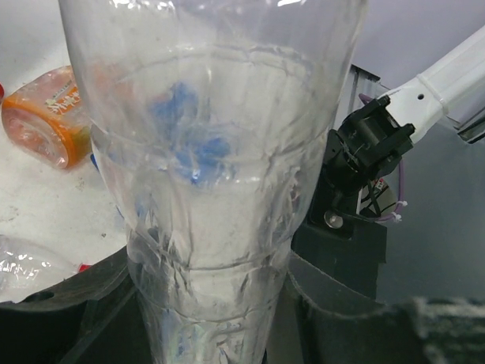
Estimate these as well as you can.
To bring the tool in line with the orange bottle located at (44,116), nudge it left.
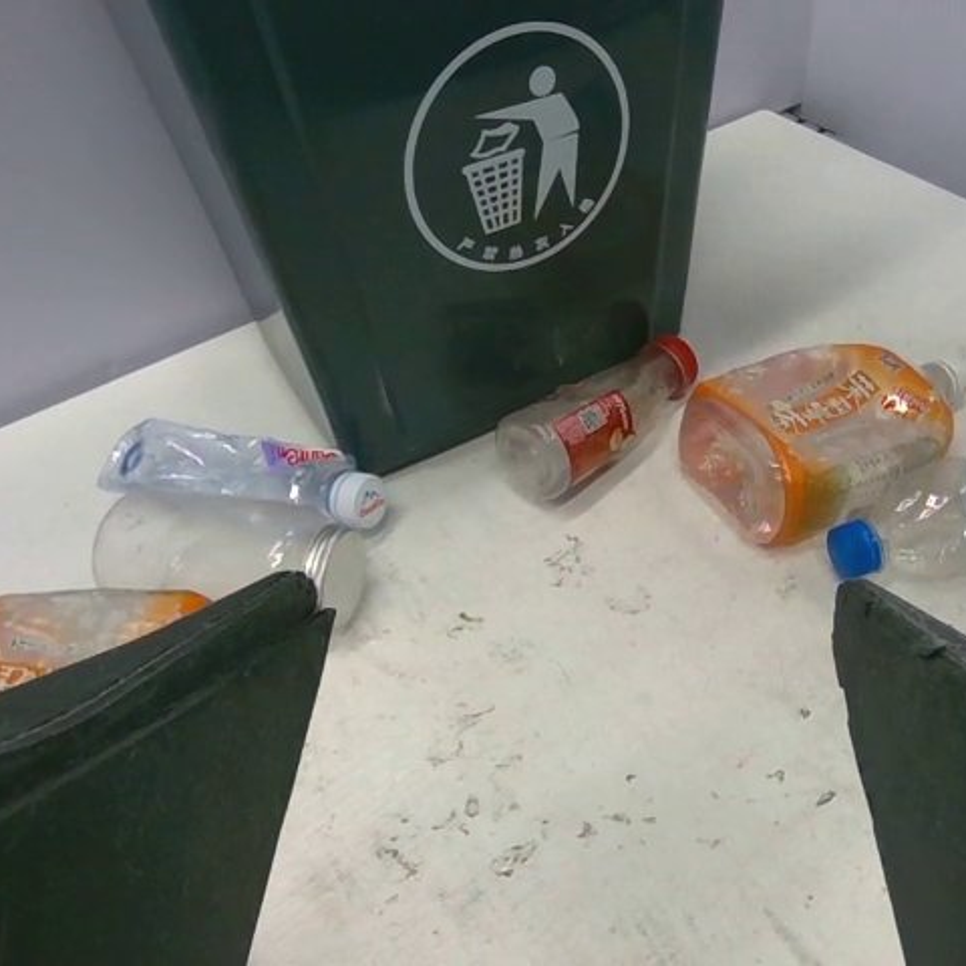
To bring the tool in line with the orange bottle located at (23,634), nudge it left.
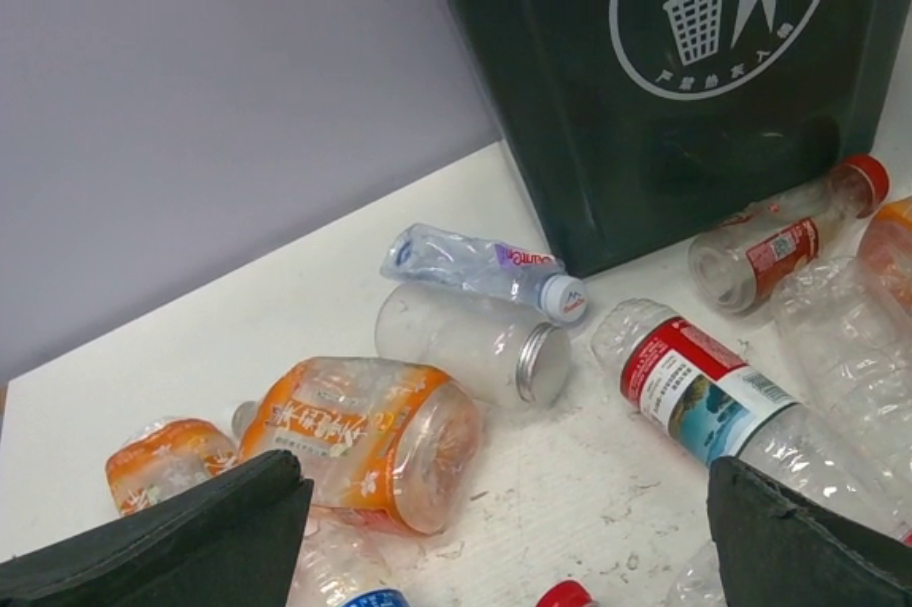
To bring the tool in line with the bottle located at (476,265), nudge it left.
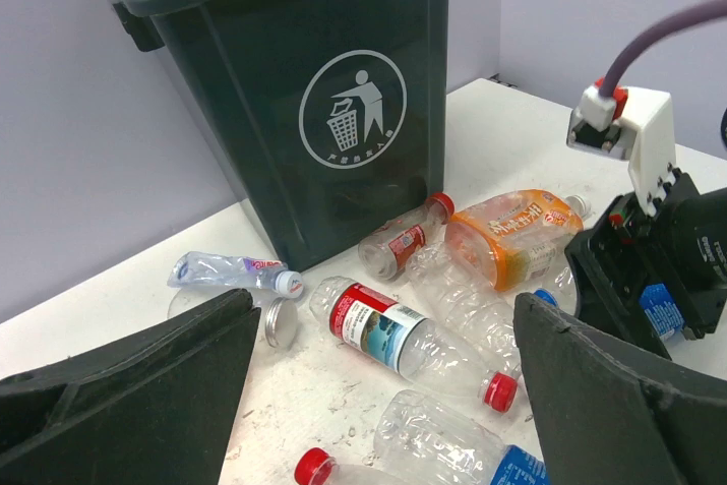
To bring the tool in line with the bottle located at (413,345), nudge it right.
